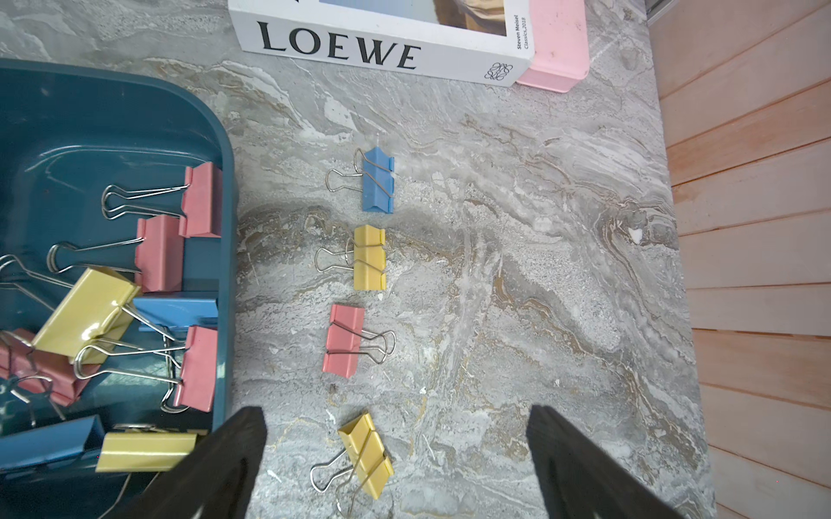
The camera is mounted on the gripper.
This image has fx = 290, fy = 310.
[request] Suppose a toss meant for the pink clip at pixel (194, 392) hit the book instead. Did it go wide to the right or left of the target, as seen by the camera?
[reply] Right.
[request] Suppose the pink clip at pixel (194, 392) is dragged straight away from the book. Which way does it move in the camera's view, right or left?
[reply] Left.
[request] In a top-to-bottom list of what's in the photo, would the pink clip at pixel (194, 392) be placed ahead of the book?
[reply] No.
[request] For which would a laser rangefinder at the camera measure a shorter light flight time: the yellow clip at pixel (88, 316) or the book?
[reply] The yellow clip.
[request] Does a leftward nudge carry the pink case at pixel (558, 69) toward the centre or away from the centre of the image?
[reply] Toward the centre.
